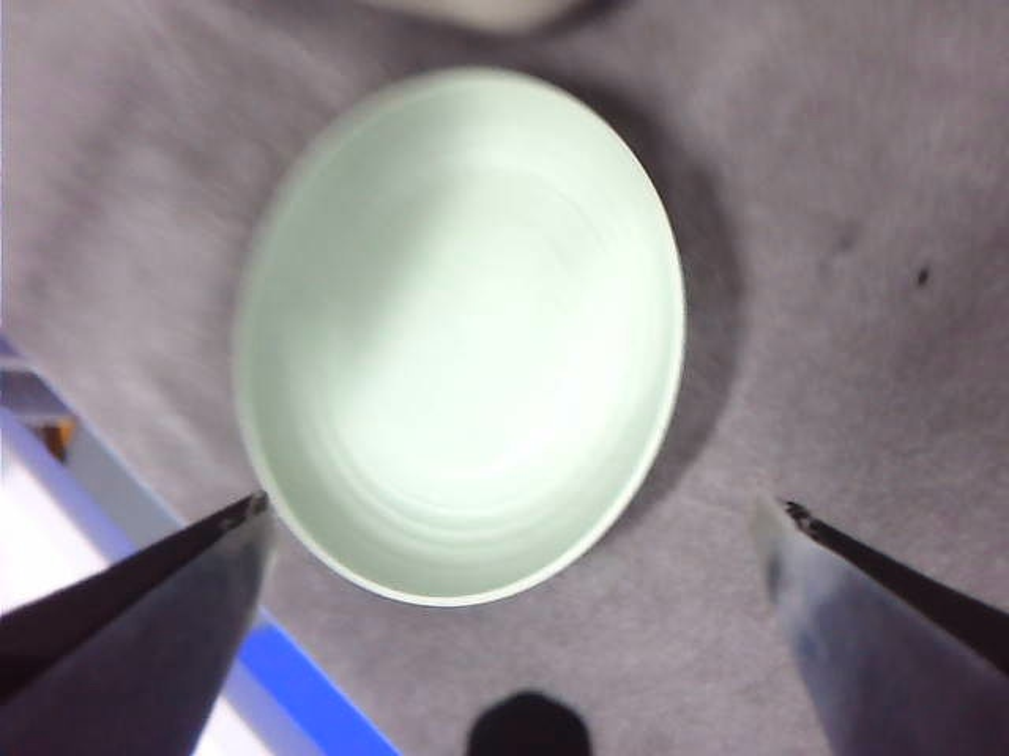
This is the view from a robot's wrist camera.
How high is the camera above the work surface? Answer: 24.1 cm.
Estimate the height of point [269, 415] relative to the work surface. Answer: 1.9 cm.
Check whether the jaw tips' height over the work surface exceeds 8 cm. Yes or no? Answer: Yes.
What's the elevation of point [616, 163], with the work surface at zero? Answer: 2.0 cm.
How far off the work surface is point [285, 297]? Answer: 1.6 cm.
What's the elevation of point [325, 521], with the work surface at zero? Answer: 1.8 cm.
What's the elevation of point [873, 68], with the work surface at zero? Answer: 0.0 cm.
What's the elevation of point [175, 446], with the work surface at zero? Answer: 0.0 cm.
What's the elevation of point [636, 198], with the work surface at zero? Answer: 1.9 cm.
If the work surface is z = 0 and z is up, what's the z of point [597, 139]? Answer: 2.1 cm.
